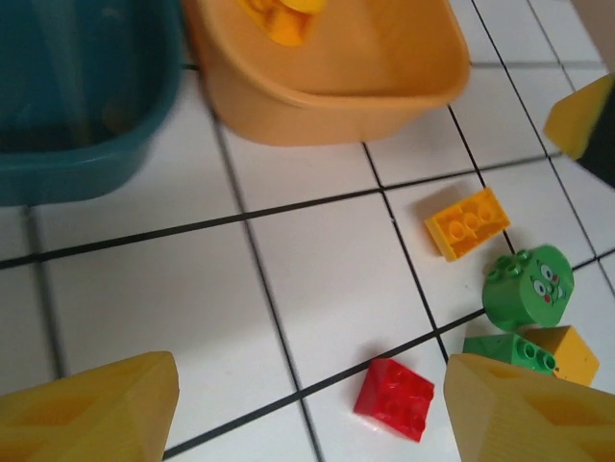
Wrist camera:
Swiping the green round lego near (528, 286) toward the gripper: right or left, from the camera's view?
left
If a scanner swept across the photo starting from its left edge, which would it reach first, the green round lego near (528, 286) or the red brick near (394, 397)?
the red brick
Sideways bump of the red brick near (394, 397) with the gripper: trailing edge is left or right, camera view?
left
